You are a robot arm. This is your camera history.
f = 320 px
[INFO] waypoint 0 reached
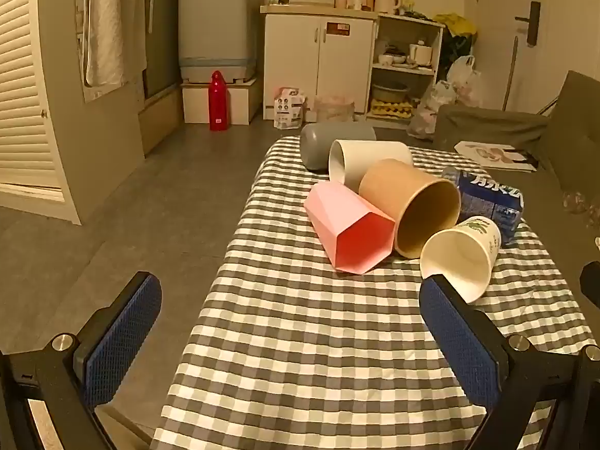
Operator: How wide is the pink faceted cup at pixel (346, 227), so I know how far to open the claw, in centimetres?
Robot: 5.8 cm
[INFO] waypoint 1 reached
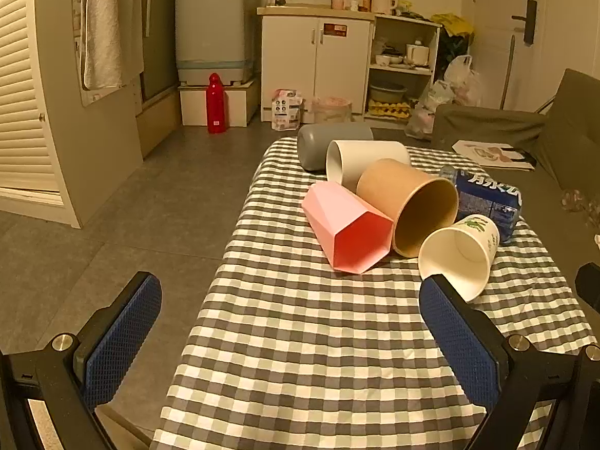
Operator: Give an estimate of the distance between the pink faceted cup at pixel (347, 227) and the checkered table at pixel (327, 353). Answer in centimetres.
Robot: 10.4 cm
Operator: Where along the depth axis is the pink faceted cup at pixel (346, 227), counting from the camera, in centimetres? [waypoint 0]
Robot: 25.6 cm
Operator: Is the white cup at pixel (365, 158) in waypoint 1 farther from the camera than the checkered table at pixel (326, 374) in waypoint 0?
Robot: yes
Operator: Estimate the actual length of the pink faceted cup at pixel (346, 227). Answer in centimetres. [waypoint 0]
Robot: 10.0 cm
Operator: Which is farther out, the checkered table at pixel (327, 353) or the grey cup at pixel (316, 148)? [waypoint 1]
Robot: the grey cup
